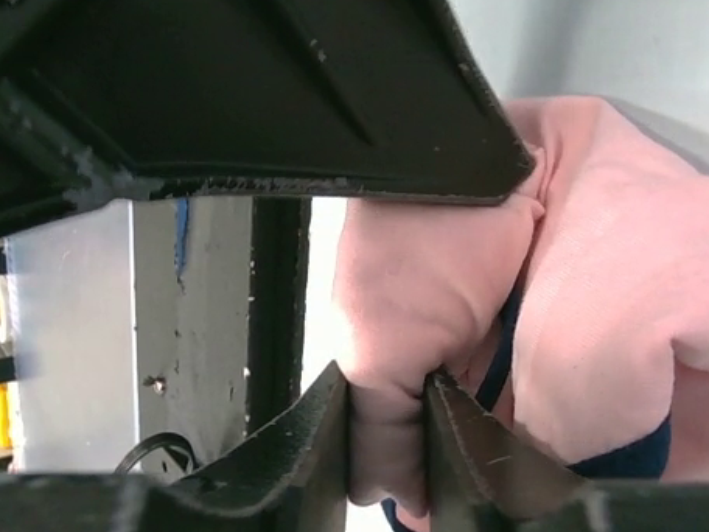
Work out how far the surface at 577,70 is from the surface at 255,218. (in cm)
They're about 14.1 centimetres apart.
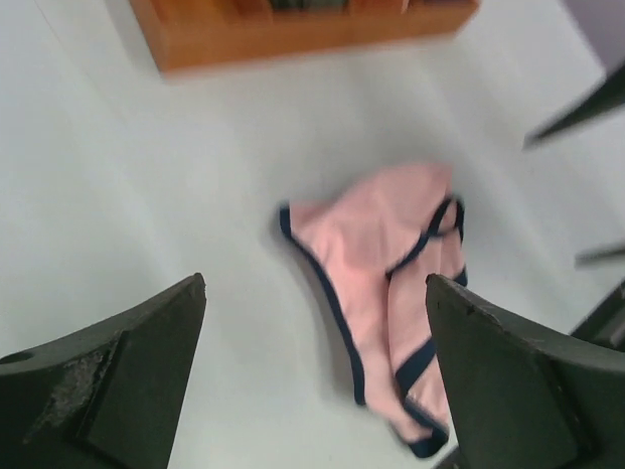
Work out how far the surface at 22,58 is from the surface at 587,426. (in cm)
They're about 35.3 centimetres apart.
